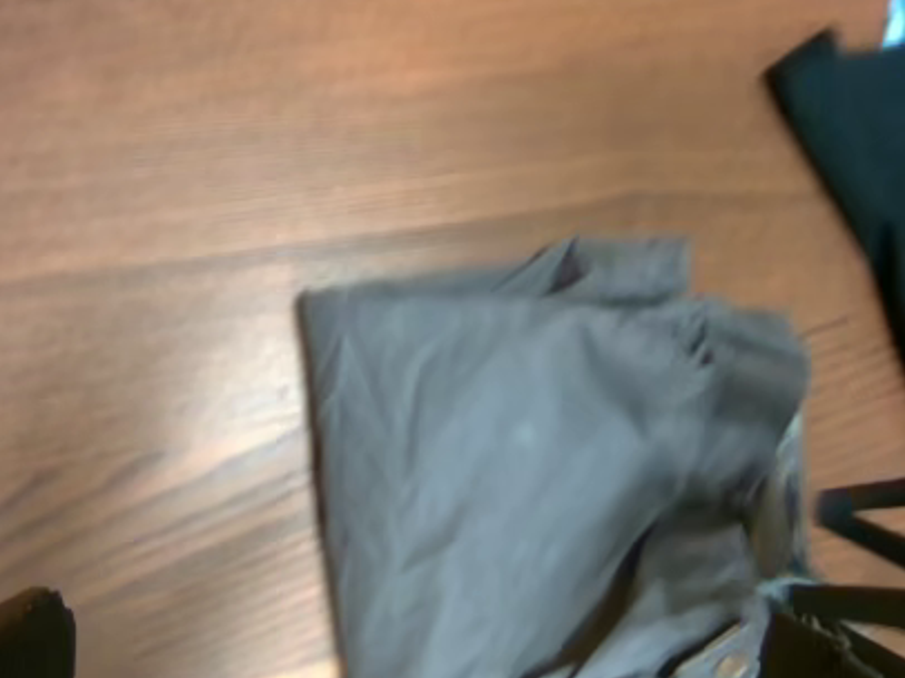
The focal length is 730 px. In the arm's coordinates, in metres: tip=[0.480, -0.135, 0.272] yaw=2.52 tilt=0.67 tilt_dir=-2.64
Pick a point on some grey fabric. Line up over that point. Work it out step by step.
Grey fabric: pixel (556, 404)
Going straight down, the gripper lands at: (236, 516)
Offset right in the image ≈ 0.158 m
Offset up in the image ≈ 0.058 m
Image right, in the arm's axes = (cos(yaw), sin(yaw)) = (cos(2.52), sin(2.52)) = (-0.813, 0.582)
Image up, in the arm's axes = (-sin(yaw), cos(yaw)) = (-0.582, -0.813)
Move = offset right × image right + offset up × image up = 0.158 × (-0.813, 0.582) + 0.058 × (-0.582, -0.813) = (-0.162, 0.045) m
Goal = tip + move = (0.480, -0.135) + (-0.162, 0.045) = (0.318, -0.090) m
Length of the move = √((-0.162)² + 0.045²) = 0.168 m
Lined up before the move (within 0.02 m)? 0.168 ≥ 0.02, so no
